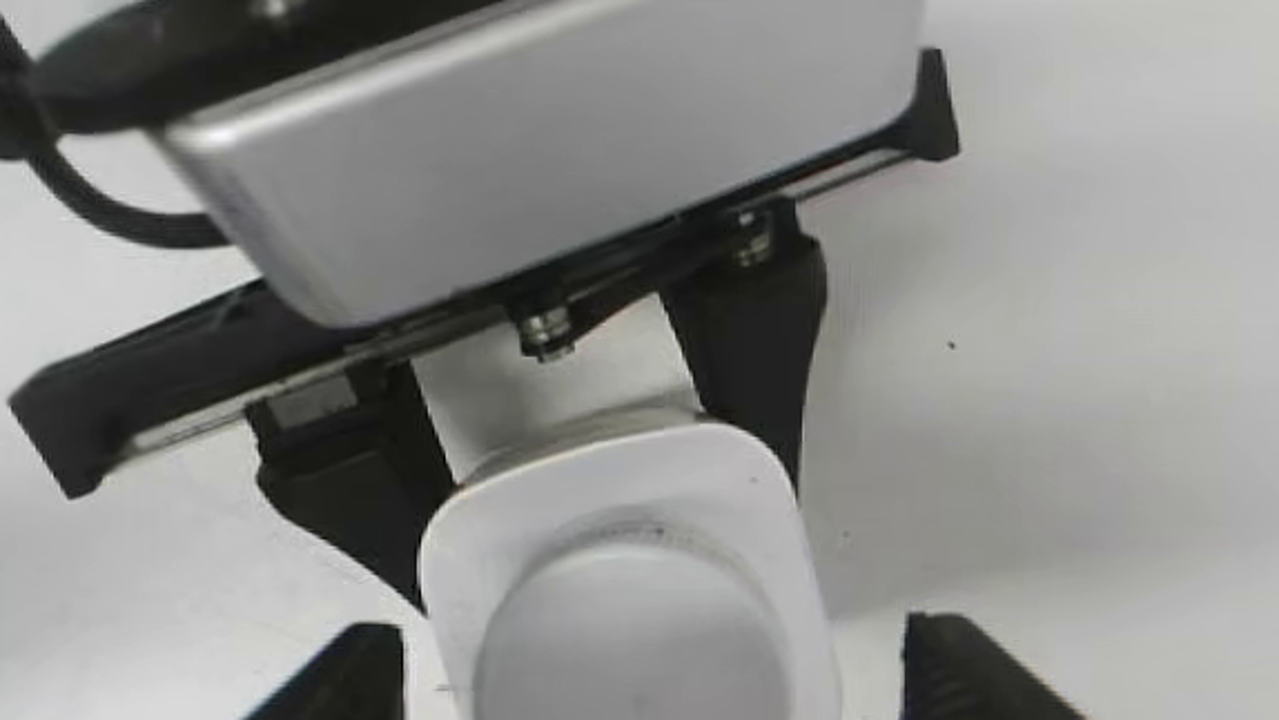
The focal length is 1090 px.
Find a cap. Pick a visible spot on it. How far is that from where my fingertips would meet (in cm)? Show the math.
Where the fingertips would meet: at (659, 701), depth ≈ 12.1 cm
Cap: at (631, 714), depth ≈ 13.2 cm
Ahead = object depth - fingertip depth = 13.2 - 12.1 = 1.1 cm
Right of the fingertips ≈ -0.3 cm
Down from the fingertips ≈ 0.4 cm
Straight-line distance = √(ahead² + right² + down²) = √(1.1² + (-0.3)² + 0.4²) = 1.2 cm
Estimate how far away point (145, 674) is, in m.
0.254
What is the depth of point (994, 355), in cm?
25.4
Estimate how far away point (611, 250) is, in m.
0.171
